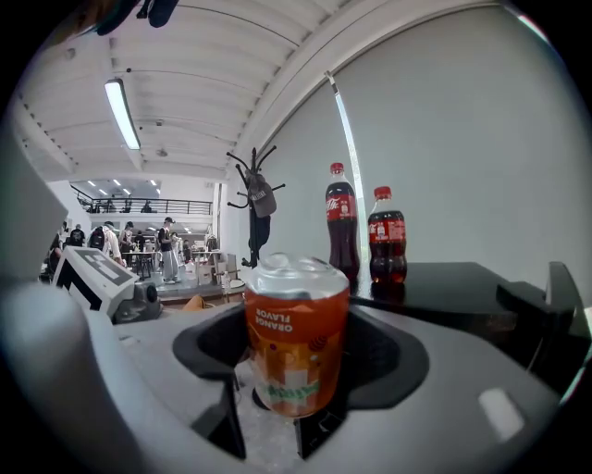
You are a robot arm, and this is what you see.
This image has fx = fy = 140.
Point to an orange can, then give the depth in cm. column 297, row 334, 5.5 cm
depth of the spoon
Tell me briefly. I can't tell, because I don't see any spoon.
